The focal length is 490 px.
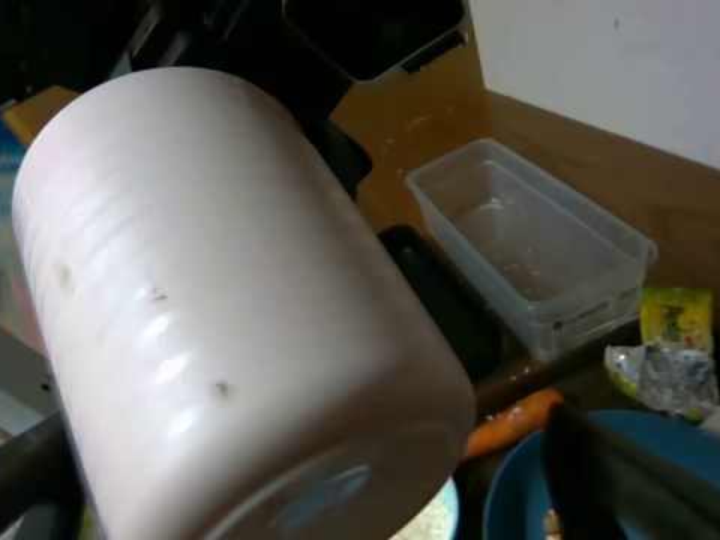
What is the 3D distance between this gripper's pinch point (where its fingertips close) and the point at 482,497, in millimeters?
393

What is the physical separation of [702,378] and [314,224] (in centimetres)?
48.2

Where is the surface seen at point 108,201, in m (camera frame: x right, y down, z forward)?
(-0.041, -0.011, 0.075)

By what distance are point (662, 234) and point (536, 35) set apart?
41.1 cm

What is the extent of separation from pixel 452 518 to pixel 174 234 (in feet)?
1.306

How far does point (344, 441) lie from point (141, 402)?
2.6cm

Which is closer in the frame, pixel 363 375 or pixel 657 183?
pixel 363 375

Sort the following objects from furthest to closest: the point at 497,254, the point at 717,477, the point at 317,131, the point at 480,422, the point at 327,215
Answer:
the point at 497,254, the point at 480,422, the point at 717,477, the point at 317,131, the point at 327,215

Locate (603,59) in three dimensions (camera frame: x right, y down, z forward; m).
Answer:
(0.343, -0.298, 0.713)

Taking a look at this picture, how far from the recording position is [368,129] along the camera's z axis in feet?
3.279

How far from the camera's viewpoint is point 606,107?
753 mm

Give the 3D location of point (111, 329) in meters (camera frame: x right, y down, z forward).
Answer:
(-0.035, 0.008, 0.067)

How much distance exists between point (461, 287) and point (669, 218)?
0.257 metres

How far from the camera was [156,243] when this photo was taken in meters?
0.070

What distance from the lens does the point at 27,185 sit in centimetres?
8.7

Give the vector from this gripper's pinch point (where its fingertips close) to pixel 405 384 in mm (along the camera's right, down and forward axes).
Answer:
(14, -19, -29)

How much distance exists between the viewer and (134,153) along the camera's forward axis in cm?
8.0

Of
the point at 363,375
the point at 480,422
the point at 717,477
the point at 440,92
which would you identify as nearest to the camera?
the point at 363,375

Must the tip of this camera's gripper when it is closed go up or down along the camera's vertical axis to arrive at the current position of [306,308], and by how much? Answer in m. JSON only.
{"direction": "up", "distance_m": 0.029}

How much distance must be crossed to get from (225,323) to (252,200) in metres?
0.023

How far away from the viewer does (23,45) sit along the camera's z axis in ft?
0.609

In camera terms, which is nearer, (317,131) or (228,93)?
(228,93)

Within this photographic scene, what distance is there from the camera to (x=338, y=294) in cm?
7.0

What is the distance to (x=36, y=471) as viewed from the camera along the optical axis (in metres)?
0.075

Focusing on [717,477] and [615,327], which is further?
[615,327]

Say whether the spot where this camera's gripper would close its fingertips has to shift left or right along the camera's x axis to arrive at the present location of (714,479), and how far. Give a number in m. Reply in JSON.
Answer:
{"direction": "right", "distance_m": 0.261}

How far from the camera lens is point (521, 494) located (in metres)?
0.401
